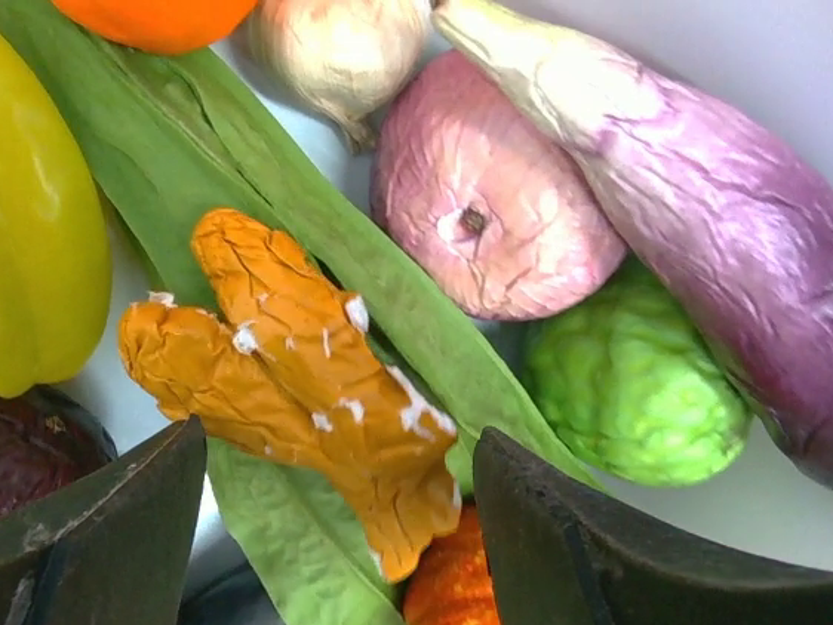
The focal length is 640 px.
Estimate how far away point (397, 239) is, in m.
0.18
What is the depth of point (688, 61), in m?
0.13
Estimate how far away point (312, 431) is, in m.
0.14
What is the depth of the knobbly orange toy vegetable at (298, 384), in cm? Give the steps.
True span ≈ 7.3 cm
Edges: (210, 312), (458, 514)
Span in the image = sqrt((458 - 210)^2 + (514 - 312)^2) = 320 px
Depth = focal length * true span / span in the image = 640 * 7.3 / 320 = 14.6 cm
